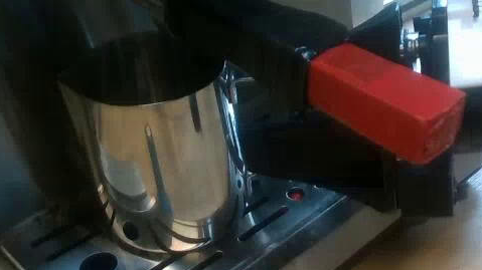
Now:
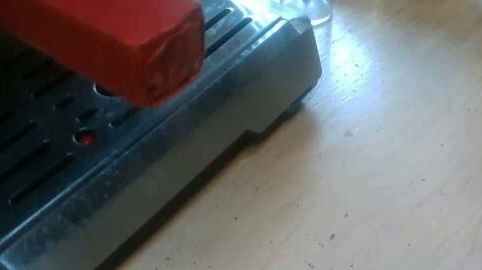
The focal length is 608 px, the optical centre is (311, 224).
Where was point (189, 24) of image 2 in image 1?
[457, 108]
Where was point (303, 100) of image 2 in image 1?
[469, 180]
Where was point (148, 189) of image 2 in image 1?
[341, 241]
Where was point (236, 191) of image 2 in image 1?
[406, 253]
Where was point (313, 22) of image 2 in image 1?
hidden
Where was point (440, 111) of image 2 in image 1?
out of view
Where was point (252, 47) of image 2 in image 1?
hidden
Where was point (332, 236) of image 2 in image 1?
out of view
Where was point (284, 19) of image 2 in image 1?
hidden
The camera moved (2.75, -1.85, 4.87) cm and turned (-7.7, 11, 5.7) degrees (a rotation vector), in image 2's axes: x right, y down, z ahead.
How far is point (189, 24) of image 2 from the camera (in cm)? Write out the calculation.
In image 1: (457, 108)
Lens distortion: small
Without the rotation = (457, 108) rotated by (7.7, -11, -5.7) degrees = (324, 16)
Disparity in x = 324 - 189 = 135 px
Pixels from centre = 324 - 311 = 13 px
Depth = (focal length * move right - pixels from centre * move ahead) / disparity = (608 * 2.75 - 13 * 4.87) / 135 = (1672 - 63.31) / 135 = 1608.69 / 135 = 11.9 cm
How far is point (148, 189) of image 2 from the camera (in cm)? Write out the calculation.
In image 1: (341, 241)
Lens distortion: small
Without the rotation = (341, 241) rotated by (7.7, -11, -5.7) degrees = (221, 161)
Disparity in x = 221 - 148 = 73 px
Pixels from centre = 221 - 311 = -90 px
Depth = (focal length * move right - pixels from centre * move ahead) / disparity = (608 * 2.75 - (-90) * 4.87) / 73 = (1672 - (-438.3)) / 73 = 2110.3 / 73 = 28.9 cm
